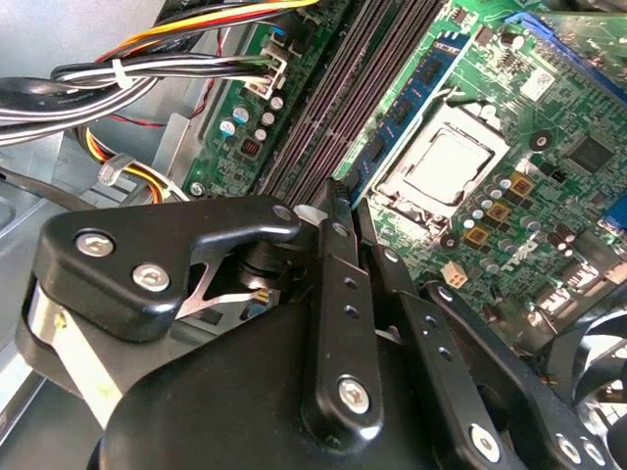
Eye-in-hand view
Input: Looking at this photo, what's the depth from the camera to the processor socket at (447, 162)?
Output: It's 20.5 centimetres away.
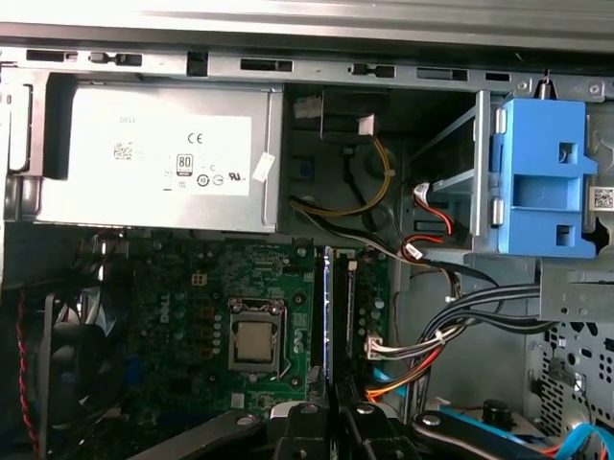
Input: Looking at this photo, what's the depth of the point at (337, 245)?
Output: It's 35.0 centimetres away.
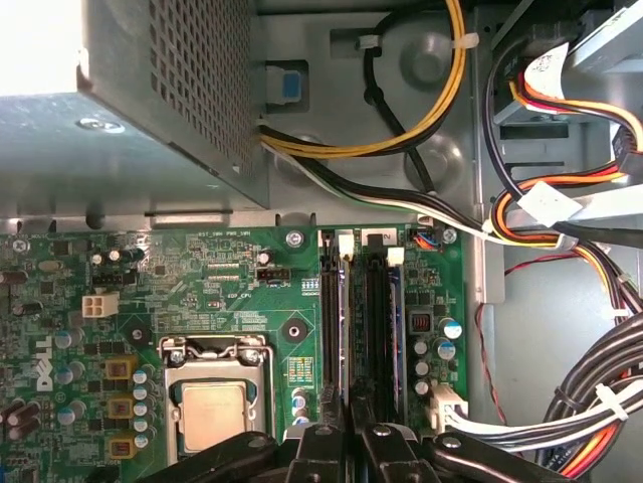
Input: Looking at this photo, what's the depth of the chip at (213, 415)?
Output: It's 18.2 centimetres away.
